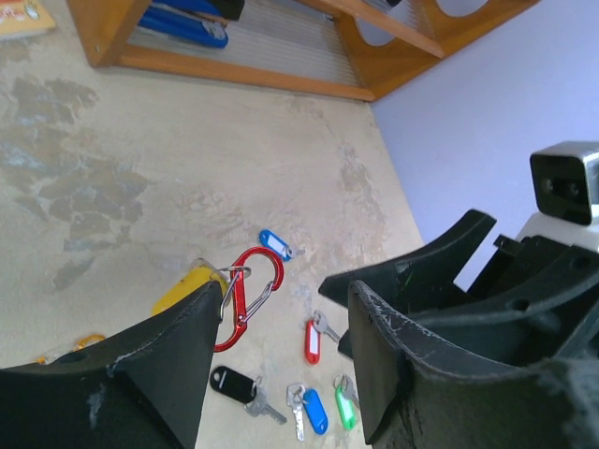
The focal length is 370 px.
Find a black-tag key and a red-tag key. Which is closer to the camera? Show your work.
Black-tag key: pixel (229, 383), depth ~ 31.9 cm
Red-tag key: pixel (313, 336), depth ~ 40.8 cm
Comparison: 31.9 < 40.8
Answer: black-tag key
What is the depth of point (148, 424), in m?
0.076
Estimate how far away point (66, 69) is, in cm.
30.1
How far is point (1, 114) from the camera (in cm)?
25.9
